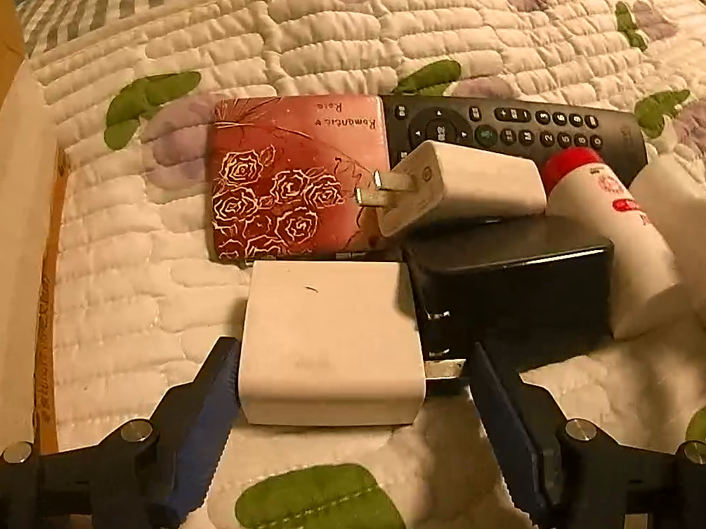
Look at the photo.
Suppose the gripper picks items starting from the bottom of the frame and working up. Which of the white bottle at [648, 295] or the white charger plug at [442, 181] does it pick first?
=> The white bottle.
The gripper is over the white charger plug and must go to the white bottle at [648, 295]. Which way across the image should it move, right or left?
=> Right.
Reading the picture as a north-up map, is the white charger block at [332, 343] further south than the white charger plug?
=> Yes.
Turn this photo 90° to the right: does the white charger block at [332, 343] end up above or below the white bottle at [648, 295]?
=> Above.
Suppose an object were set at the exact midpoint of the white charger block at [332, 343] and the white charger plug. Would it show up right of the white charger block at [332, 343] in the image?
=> Yes.
